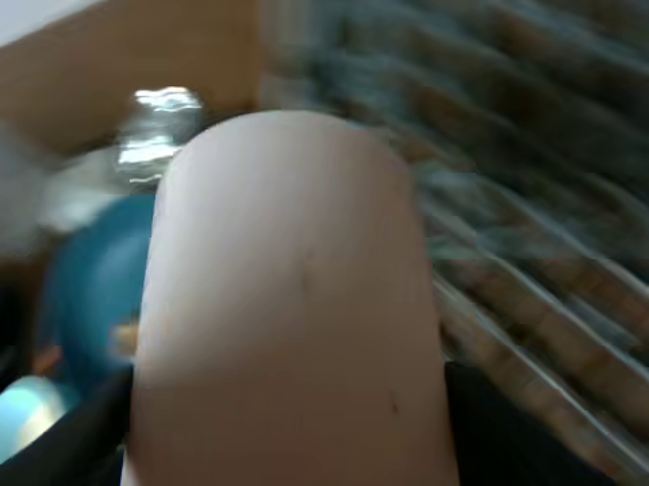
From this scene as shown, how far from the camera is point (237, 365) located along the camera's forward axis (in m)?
0.068

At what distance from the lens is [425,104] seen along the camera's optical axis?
339mm

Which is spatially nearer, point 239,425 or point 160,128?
point 239,425

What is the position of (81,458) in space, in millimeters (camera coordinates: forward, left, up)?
(71, 41, -36)

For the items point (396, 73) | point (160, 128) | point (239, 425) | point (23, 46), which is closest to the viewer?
point (239, 425)

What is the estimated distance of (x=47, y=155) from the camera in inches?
20.63

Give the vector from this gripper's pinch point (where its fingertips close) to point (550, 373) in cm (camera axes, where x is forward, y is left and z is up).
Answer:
(17.8, -14.3, -4.5)

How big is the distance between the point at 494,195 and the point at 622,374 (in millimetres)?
129

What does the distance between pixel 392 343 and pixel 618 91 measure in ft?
0.970

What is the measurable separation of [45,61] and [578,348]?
68.2cm

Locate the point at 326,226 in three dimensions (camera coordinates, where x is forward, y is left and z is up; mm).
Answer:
(78, 0, 3)

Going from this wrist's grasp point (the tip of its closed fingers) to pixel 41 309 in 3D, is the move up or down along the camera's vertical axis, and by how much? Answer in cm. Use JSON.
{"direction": "down", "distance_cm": 4.1}

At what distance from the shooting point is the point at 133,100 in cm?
48.1

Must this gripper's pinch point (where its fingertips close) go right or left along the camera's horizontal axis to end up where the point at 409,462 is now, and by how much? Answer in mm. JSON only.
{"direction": "right", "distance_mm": 19}

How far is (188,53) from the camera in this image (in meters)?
0.462

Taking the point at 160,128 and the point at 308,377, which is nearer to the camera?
the point at 308,377

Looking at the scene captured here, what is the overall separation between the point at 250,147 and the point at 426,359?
0.170ft

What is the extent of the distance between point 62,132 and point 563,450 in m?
0.605

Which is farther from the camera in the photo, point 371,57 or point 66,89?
point 66,89

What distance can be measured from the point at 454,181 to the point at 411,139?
1.89 inches

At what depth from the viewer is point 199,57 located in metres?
0.455

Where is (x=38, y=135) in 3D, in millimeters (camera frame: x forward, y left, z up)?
(540, 369, 139)

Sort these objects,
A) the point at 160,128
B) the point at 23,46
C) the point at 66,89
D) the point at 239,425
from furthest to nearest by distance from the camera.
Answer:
the point at 23,46 → the point at 66,89 → the point at 160,128 → the point at 239,425

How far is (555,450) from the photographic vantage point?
0.065 m

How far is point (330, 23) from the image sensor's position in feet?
1.243

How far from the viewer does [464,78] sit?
12.98 inches

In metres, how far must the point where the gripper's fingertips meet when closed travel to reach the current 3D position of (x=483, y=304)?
0.233
